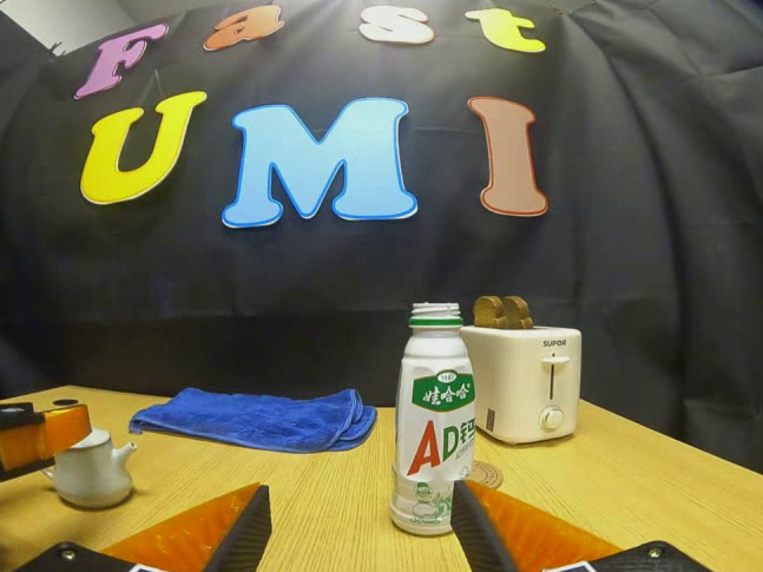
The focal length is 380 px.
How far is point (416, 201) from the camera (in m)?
0.635
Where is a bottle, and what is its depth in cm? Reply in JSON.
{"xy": [434, 426], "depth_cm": 24.7}
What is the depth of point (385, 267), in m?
0.642
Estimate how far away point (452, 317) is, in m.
0.258
